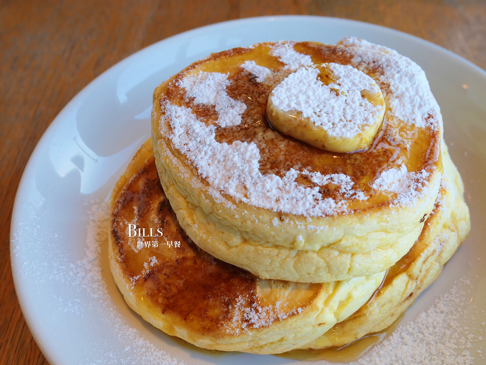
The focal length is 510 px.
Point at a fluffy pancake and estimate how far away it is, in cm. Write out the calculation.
Location: (290, 175)
Endpoints: (154, 139), (438, 192)
Size in pixels = sqrt((438 - 154)^2 + (192 - 139)^2) = 289 px
Actual size: about 10.9 cm
Depth = focal length * actual size / size in pixels = 510 * 10.9 / 289 = 19.2 cm
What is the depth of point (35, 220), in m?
0.228
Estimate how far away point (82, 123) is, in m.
0.269
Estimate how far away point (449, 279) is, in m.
0.229
